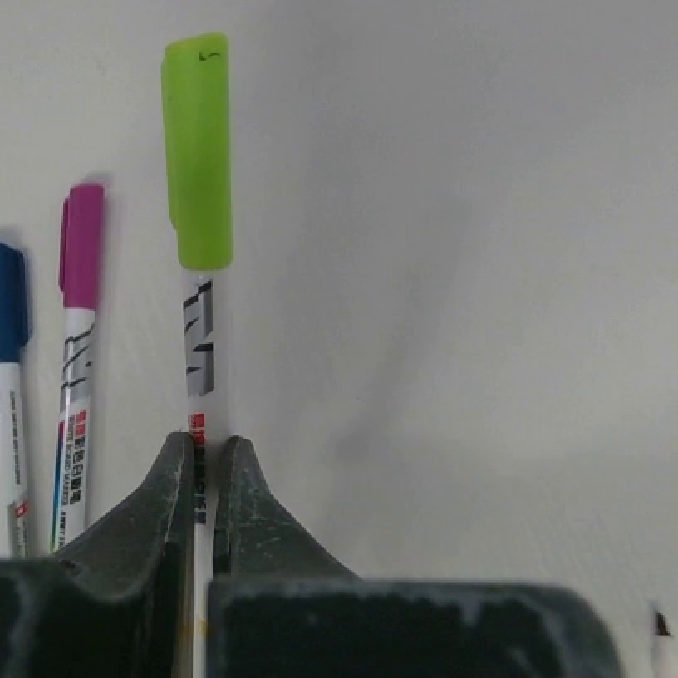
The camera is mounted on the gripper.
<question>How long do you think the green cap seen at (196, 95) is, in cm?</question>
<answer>The estimate for the length of the green cap seen at (196, 95) is 4.1 cm.</answer>
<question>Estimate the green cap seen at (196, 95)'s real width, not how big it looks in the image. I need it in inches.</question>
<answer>Width-wise, the green cap seen at (196, 95) comes in at 0.4 in.</answer>
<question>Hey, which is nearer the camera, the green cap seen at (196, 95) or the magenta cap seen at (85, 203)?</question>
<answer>Comparing the green cap seen at (196, 95) and the magenta cap seen at (85, 203), the smaller distance from the camera belongs to the green cap.</answer>
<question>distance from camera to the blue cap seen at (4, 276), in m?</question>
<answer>The depth of the blue cap seen at (4, 276) is 0.213 m.</answer>
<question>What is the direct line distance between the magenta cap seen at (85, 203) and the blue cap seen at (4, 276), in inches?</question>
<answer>The direct distance between the magenta cap seen at (85, 203) and the blue cap seen at (4, 276) works out to 1.4 in.</answer>
